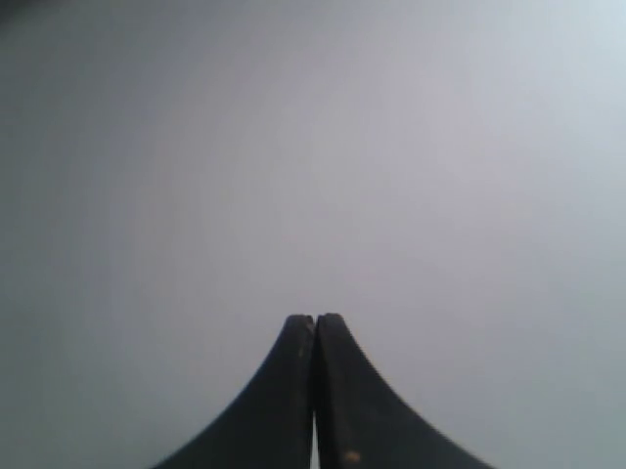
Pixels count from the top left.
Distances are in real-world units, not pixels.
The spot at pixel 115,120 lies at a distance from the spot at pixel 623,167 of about 32.6 inches.
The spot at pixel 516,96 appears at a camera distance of 29.5 inches.
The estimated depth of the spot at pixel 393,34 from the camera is 32.5 inches.
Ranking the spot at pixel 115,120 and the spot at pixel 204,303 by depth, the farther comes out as the spot at pixel 115,120.
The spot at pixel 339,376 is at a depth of 3.4 inches.
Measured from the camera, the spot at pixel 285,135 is 32.2 inches away.
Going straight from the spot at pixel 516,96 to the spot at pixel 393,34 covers 9.0 inches.
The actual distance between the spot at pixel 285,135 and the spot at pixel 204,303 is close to 12.1 inches.
